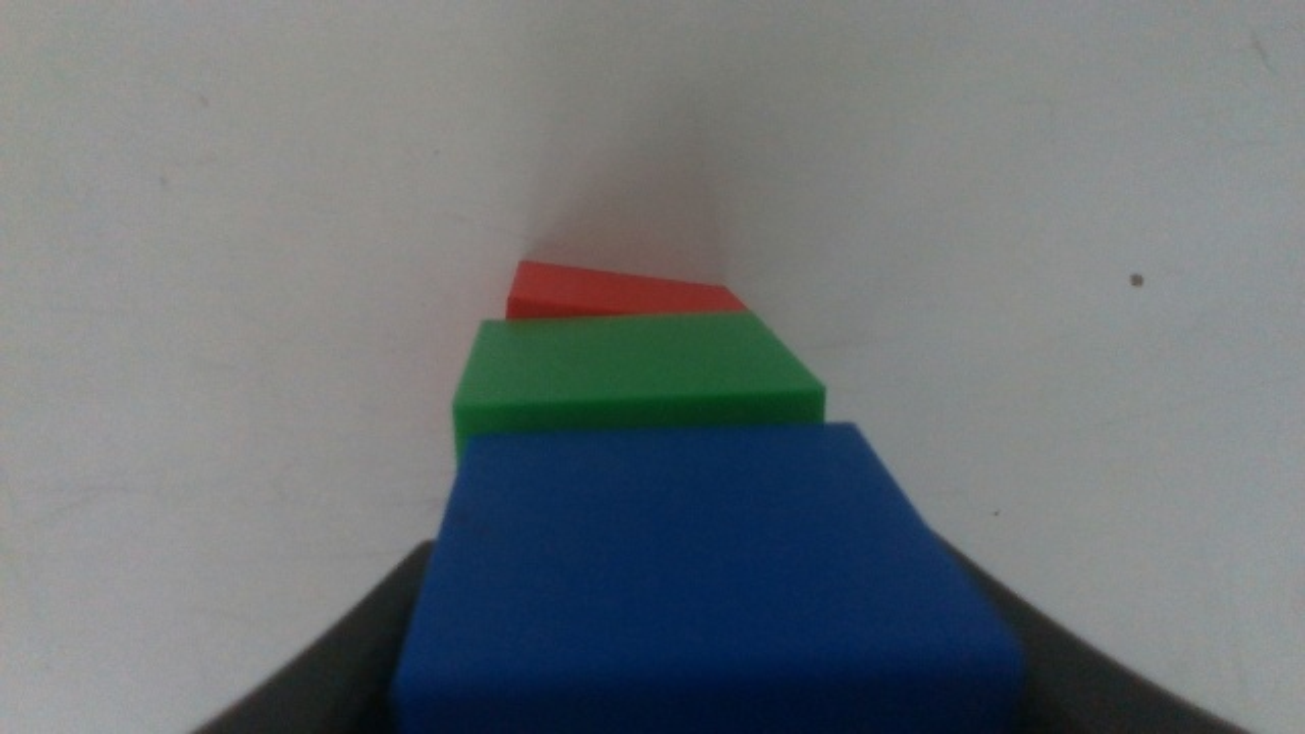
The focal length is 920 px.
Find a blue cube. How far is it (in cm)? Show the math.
Pixel: (696, 580)
Edges: (425, 579), (967, 579)
Apparent size = 967 - 425 = 542 px
True size ≈ 5.8 cm
Depth = focal length × true size / apparent size = 920 × 5.8 / 542 = 9.8 cm
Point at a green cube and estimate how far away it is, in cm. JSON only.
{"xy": [686, 368], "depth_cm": 16.9}
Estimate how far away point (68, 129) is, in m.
0.20
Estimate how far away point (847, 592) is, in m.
0.10
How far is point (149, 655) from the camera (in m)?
0.23
